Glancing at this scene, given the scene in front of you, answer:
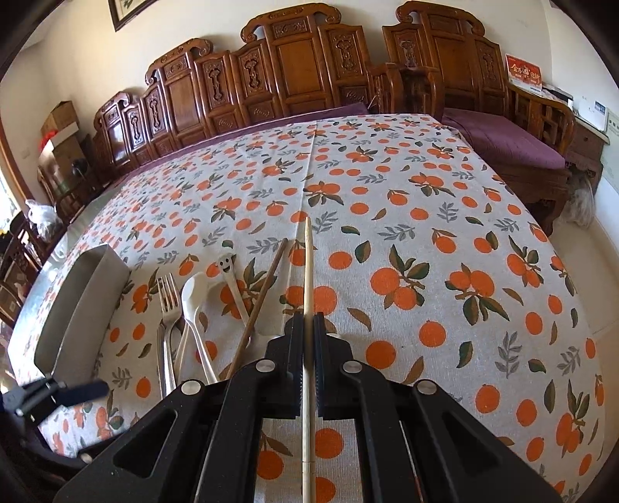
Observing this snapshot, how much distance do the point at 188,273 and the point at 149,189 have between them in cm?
42.0

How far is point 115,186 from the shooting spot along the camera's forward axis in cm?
116.6

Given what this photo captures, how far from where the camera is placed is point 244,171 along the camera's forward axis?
0.391m

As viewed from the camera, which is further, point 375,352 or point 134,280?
point 134,280

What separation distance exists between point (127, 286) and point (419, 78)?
0.918 meters

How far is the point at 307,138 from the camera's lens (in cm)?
44.5

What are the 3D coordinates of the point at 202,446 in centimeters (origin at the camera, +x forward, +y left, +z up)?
(5.1, 3.3, -5.7)

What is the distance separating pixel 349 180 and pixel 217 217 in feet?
0.608

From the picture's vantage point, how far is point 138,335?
0.198m

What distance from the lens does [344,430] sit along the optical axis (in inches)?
4.74

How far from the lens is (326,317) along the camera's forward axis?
17.9 centimetres

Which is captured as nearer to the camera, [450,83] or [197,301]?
[197,301]

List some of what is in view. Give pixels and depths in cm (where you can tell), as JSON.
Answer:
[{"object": "light wooden chopstick", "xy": [307, 293]}, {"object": "desk", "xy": [444, 216], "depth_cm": 22.5}]

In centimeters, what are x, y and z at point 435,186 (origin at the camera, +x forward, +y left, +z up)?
(26.1, -16.1, 9.4)

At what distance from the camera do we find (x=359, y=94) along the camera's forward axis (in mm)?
942

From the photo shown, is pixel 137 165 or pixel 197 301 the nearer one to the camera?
pixel 197 301

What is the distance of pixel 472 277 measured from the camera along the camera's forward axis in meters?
0.170

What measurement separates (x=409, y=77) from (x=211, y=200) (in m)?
0.741
